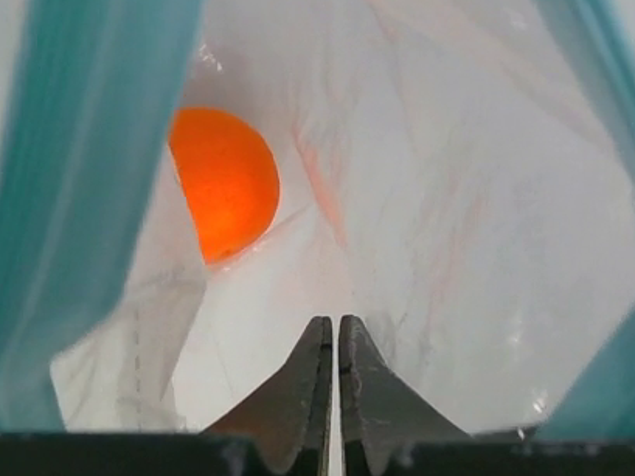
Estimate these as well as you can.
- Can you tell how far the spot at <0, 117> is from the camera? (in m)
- 0.293 meters
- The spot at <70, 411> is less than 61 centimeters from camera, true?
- Yes
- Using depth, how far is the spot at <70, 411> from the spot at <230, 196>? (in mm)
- 166 millimeters
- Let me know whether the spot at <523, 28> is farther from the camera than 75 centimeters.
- No
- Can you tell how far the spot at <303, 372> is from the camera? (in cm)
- 10.1 centimeters
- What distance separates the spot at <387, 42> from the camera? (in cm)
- 35.2 centimeters
